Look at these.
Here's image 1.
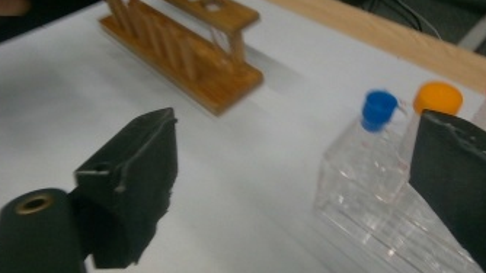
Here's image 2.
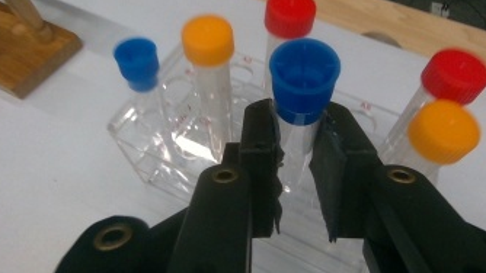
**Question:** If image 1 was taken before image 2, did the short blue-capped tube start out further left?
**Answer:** no

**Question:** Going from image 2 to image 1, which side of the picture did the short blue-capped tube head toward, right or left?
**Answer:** right

